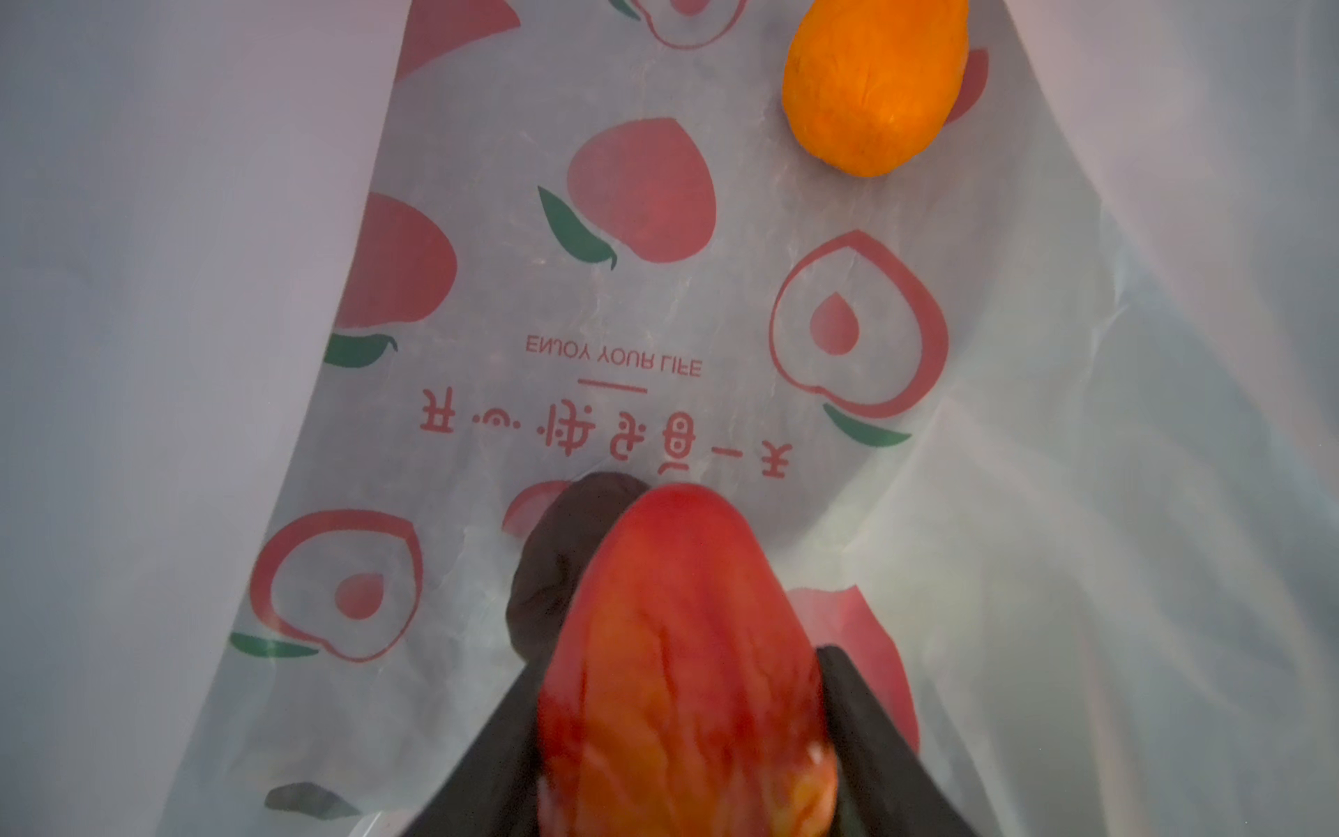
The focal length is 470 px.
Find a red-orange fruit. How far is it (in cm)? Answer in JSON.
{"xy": [675, 593], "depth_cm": 7.8}
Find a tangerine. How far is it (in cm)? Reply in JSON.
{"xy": [874, 87], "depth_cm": 14.3}
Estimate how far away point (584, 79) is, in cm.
18.1
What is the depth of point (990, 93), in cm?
18.1
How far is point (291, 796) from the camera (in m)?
0.17
